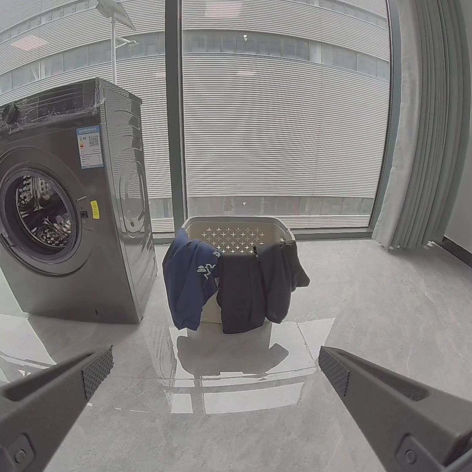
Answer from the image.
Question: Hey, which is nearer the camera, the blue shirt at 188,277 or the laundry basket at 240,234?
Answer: The blue shirt

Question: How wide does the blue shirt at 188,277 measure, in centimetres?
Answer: Around 18.4 cm

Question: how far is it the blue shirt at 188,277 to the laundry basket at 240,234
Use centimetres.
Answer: Around 34.2 cm

